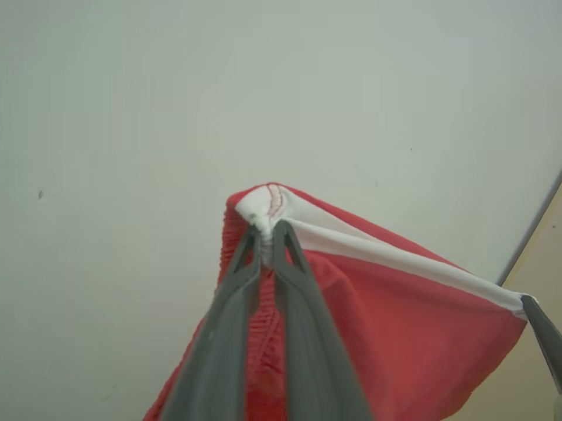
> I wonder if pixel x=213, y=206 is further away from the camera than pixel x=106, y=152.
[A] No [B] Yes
B
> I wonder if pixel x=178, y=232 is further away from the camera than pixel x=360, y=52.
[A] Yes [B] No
B
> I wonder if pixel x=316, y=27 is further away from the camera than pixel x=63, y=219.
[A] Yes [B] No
A
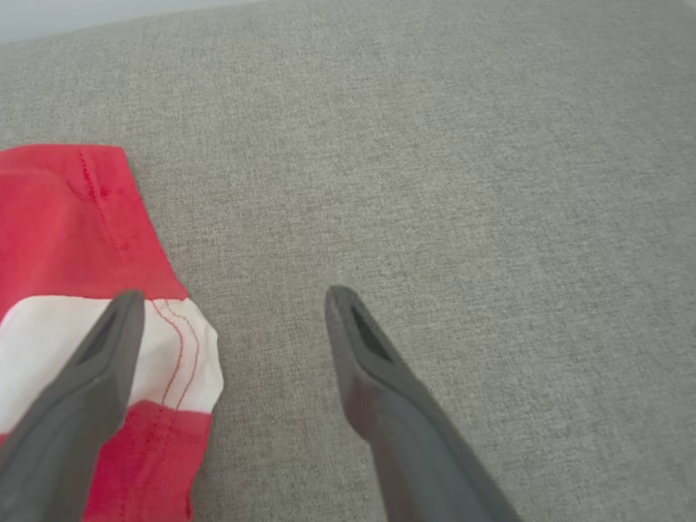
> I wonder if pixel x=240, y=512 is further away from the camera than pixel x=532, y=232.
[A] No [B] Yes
A
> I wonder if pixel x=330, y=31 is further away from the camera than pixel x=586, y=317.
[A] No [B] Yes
B
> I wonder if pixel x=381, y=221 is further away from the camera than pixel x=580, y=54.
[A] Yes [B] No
B
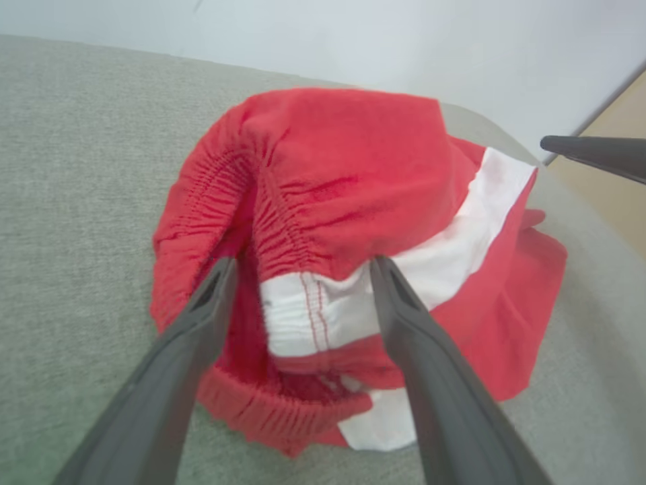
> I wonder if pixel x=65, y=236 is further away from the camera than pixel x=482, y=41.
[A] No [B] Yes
A
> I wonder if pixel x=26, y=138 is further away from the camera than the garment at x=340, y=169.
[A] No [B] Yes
B
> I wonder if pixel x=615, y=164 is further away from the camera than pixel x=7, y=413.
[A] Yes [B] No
A
